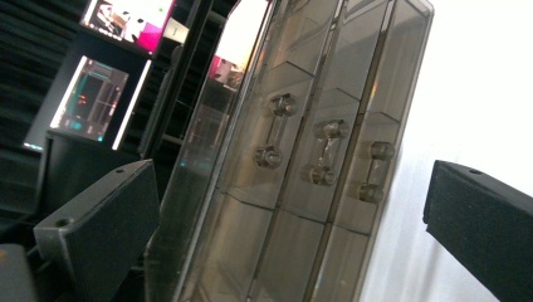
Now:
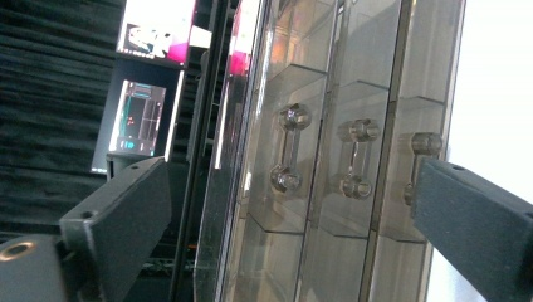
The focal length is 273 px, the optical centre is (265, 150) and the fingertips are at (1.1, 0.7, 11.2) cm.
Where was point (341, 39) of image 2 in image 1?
[329, 52]
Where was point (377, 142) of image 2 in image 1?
[345, 142]
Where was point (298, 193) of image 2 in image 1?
[276, 171]
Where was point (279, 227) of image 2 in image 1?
[253, 201]
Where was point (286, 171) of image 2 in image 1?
[270, 148]
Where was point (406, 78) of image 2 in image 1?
[374, 97]
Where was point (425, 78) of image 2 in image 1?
[388, 99]
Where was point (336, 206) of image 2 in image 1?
[303, 192]
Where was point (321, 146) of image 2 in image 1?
[299, 138]
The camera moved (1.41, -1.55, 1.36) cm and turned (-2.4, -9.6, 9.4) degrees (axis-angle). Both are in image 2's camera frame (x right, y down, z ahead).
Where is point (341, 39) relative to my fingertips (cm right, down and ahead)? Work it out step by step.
Same point in image 1: (329, 52)
Lens distortion: small
With the camera's turn undone = (329, 52) rotated by (2.4, 9.6, -9.4) degrees = (362, 20)
Disparity in x = 362 - 341 = 21 px
Pixels from centre = 362 - 265 = 97 px
Depth = (focal length × move right - pixels from centre × move ahead) / disparity = (273 × 1.41 - 97 × 1.36) / 21 = (384.93 - 131.92) / 21 = 253.01 / 21 = 12.0 cm
Right of the camera = (x - centre x) × depth / focal length = (341 - 265) × 12.0 / 273 = 3.3 cm
Down from the camera = (y - centre y) × depth / focal length = (39 - 150) × 12.0 / 273 = -4.9 cm
From the fingertips = (right, down, depth) - fingertips = (3.3, -4.9, 12.0) - (1.1, 0.7, 11.2) = (2.2, -5.6, 0.8) cm
Between the fingers? no
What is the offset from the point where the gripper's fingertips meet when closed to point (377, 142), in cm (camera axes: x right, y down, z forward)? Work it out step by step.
Same point in image 1: (345, 142)
Lens distortion: small
With the camera's turn undone = (345, 142) rotated by (2.4, 9.6, -9.4) degrees = (394, 112)
Disparity in y = 112 - 142 = -30 px
Pixels from centre = 112 - 150 = -38 px
Depth = (focal length × move down - pixels from centre × move ahead) / disparity = (273 × (-1.55) - (-38) × 1.36) / (-30) = (-423.15 - (-51.68)) / (-30) = -371.47 / (-30) = 12.4 cm
Right of the camera = (x - centre x) × depth / focal length = (377 - 265) × 12.4 / 273 = 5.1 cm
Down from the camera = (y - centre y) × depth / focal length = (142 - 150) × 12.4 / 273 = -0.4 cm
From the fingertips = (right, down, depth) - fingertips = (5.1, -0.4, 12.4) - (1.1, 0.7, 11.2) = (4.0, -1.1, 1.2) cm
Between the fingers? maybe
